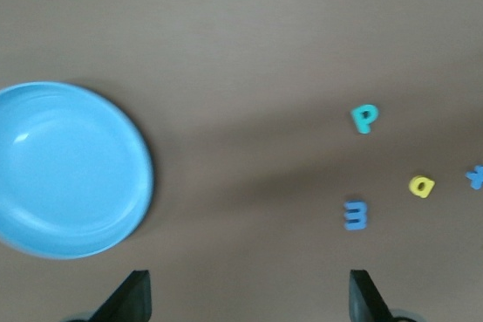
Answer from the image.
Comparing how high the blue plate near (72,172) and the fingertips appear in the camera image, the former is higher.
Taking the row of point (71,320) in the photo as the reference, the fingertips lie above it.
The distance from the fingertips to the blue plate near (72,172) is 305 millimetres.
